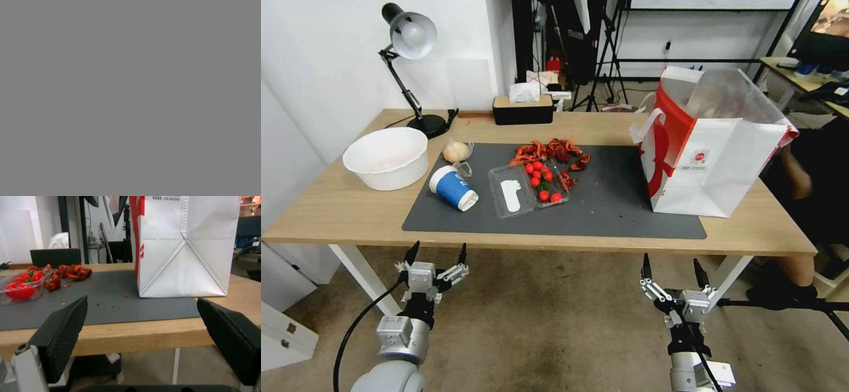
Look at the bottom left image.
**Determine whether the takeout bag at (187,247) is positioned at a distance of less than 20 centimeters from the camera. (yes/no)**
no

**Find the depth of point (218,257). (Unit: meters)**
0.276 meters

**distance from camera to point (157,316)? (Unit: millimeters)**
231 millimeters

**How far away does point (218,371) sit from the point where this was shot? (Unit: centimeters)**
115.9 centimeters

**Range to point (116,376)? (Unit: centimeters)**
113.1 centimeters

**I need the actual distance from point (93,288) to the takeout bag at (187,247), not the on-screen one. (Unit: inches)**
10.3 inches

